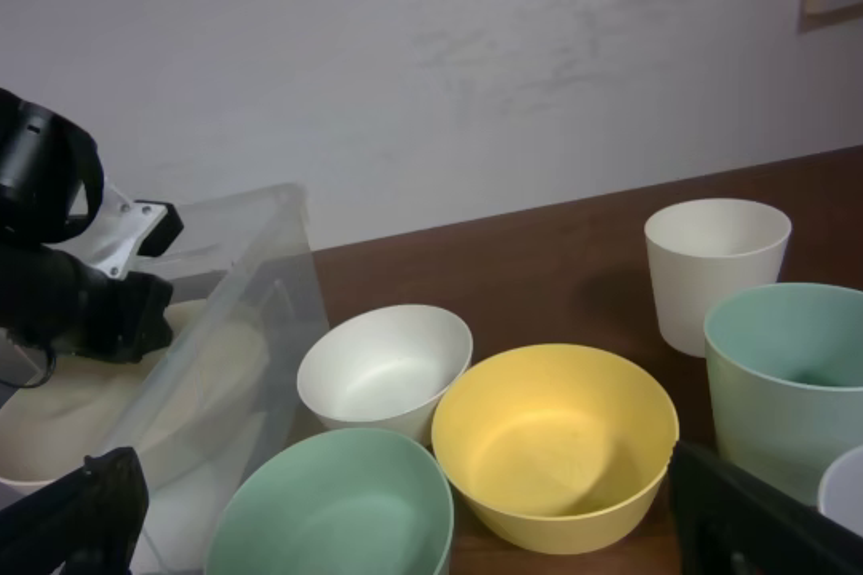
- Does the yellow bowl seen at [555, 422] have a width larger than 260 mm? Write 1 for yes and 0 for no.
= 0
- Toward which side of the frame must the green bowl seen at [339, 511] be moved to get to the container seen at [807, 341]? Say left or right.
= right
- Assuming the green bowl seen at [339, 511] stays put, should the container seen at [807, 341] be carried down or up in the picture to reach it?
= down
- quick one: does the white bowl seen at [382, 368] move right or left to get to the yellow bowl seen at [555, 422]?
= right
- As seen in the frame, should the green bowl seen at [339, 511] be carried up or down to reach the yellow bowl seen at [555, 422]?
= up
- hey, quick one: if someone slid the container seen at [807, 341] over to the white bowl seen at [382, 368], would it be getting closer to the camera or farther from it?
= farther
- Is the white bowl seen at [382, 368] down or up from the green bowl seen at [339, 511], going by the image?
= up
